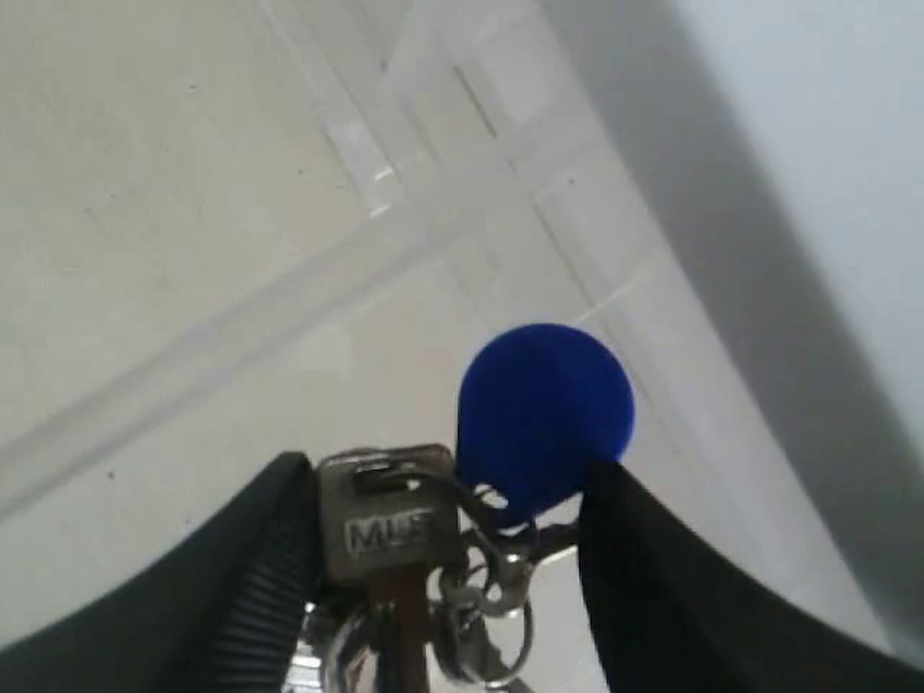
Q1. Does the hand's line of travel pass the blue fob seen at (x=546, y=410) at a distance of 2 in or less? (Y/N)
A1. Y

